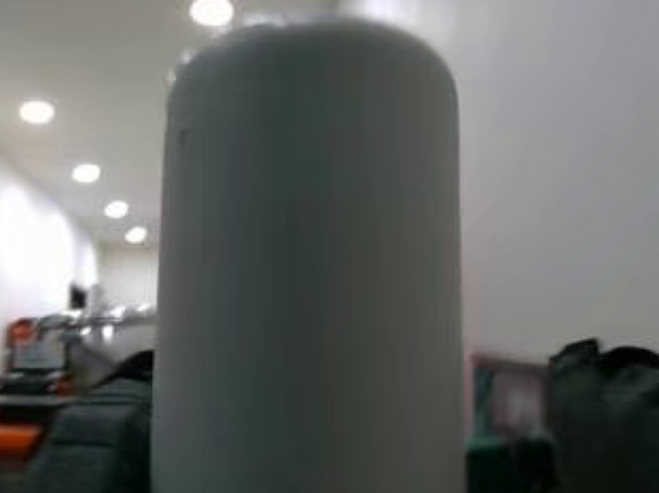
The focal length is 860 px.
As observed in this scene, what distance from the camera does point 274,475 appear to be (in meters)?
0.073

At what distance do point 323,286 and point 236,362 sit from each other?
1.0 cm

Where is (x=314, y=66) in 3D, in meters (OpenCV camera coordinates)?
(-0.001, -0.015, 0.075)

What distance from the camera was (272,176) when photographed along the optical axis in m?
0.076

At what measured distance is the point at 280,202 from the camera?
0.076 meters

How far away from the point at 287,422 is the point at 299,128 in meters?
0.025

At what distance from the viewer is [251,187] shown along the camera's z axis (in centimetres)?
7.6

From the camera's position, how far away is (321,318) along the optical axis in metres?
0.076

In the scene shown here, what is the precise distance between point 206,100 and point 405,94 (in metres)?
0.018

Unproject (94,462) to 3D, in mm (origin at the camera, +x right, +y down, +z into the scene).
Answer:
(-21, 19, 74)

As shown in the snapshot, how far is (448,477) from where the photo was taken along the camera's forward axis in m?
0.081

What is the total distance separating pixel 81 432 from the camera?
7.8cm

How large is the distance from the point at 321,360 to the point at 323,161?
1.7 centimetres

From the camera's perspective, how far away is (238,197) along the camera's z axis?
0.077m

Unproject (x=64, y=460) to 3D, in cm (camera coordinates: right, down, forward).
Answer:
(-2.3, 1.9, 7.4)

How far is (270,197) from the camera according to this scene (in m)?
0.076

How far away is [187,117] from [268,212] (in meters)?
0.013
